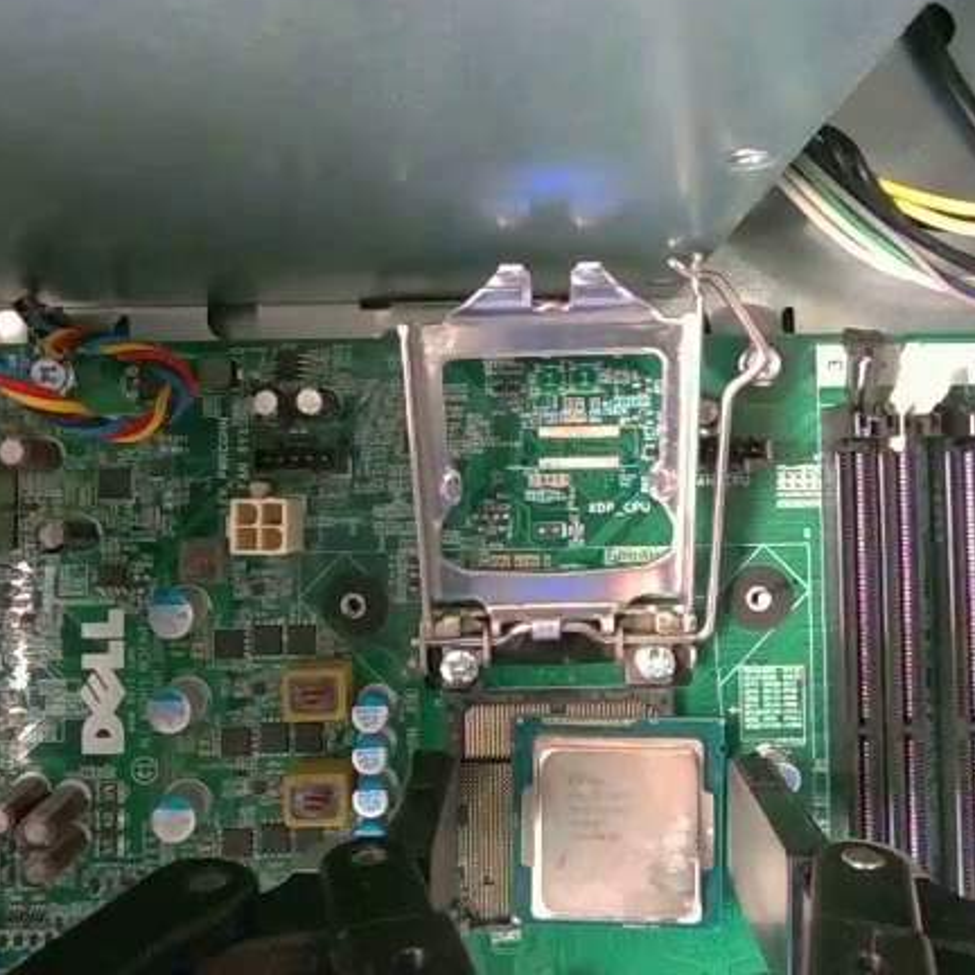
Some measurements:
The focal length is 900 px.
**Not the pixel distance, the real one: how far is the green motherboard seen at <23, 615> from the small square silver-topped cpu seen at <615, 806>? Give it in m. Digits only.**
0.112

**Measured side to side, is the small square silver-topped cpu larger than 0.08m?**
No

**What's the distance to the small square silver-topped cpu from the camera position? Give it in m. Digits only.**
0.157

